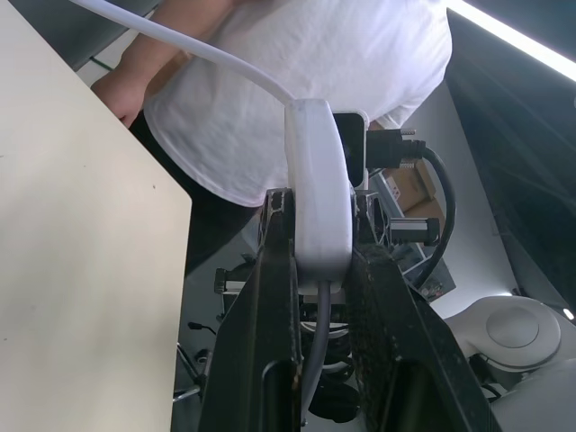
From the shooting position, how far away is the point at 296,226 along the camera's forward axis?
8.4 centimetres

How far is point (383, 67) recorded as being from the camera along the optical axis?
2.218ft

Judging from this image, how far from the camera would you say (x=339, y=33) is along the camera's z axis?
61.8cm

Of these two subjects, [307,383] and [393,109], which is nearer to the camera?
[307,383]

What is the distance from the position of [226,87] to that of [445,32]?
1.501ft

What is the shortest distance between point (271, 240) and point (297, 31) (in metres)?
0.612

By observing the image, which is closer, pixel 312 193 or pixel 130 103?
pixel 312 193

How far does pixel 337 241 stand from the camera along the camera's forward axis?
0.262 ft

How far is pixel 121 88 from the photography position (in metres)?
0.566

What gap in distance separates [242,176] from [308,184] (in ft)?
2.155

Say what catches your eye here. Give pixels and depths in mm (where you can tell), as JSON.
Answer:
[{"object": "switch", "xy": [316, 184], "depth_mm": 86}, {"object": "ceiling strip light", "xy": [504, 31]}]

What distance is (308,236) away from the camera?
0.082 m

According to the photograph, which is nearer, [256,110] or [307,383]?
[307,383]

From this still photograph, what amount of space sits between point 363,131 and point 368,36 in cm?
53.9

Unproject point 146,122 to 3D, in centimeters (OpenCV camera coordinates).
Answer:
(-27.8, -18.6, 69.3)

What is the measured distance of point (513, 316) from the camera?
28.7cm

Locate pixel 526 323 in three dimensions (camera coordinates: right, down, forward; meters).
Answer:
(0.191, 0.085, 0.280)

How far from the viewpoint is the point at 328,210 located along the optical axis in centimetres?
8.3
